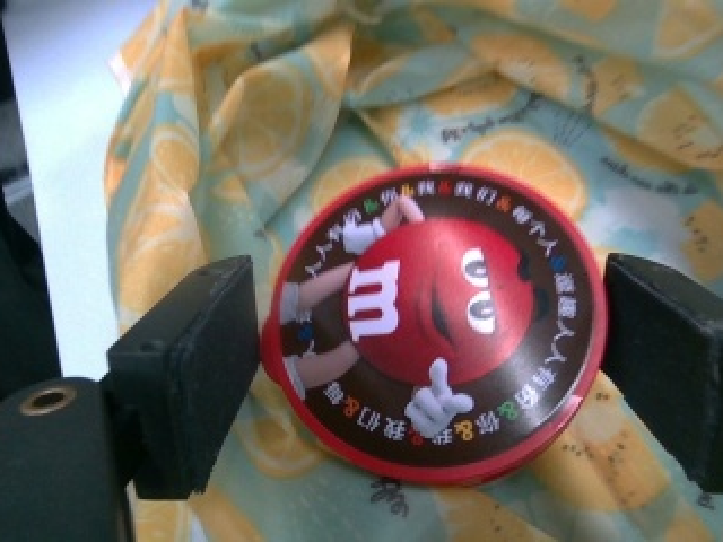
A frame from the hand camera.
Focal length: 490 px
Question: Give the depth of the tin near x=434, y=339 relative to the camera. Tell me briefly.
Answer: The tin near x=434, y=339 appears at a camera distance of 7.8 centimeters.

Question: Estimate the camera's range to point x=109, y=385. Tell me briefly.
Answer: The range from the camera to point x=109, y=385 is 7.0 centimeters.

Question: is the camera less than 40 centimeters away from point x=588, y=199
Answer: yep

